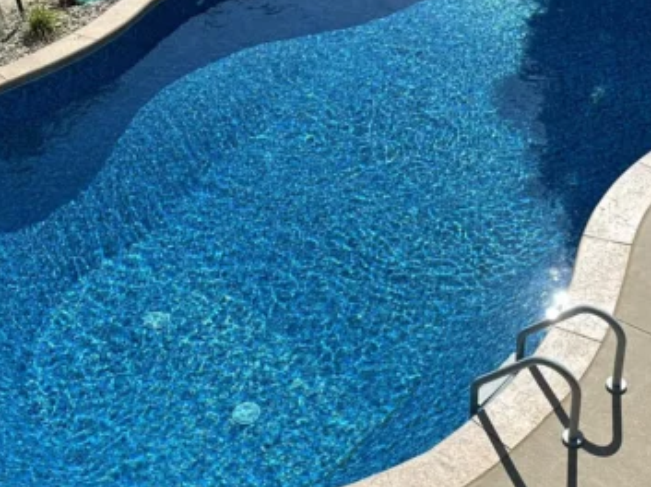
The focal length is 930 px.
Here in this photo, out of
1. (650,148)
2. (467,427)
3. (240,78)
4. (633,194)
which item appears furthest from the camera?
(240,78)

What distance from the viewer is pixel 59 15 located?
12.2 m

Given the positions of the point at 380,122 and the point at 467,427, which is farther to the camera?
the point at 380,122

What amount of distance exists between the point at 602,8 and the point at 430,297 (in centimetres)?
570

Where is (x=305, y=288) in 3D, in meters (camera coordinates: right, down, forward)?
(-0.17, 0.41, 8.50)

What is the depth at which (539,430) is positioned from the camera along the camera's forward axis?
636 cm

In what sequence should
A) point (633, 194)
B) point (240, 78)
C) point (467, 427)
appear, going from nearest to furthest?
point (467, 427), point (633, 194), point (240, 78)

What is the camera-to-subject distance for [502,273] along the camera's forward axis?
8.35 meters

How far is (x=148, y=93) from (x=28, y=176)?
1.83 m

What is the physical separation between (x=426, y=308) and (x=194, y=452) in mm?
2305

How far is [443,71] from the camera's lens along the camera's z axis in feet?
36.2

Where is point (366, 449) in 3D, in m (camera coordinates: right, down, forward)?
(0.32, 1.58, 7.20)

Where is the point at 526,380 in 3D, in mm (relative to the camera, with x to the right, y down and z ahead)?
(1486, 1011, 6759)

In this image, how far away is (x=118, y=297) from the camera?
28.4 ft

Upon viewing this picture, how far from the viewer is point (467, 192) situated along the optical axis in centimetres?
923

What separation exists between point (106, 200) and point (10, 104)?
220 centimetres

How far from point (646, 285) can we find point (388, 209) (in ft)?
9.33

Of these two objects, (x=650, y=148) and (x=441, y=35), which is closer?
(x=650, y=148)

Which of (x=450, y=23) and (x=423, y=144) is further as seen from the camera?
(x=450, y=23)

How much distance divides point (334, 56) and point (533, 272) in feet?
14.8

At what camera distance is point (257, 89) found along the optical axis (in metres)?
11.2

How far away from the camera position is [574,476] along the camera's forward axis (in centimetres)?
602

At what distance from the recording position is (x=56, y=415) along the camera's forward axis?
7777 millimetres
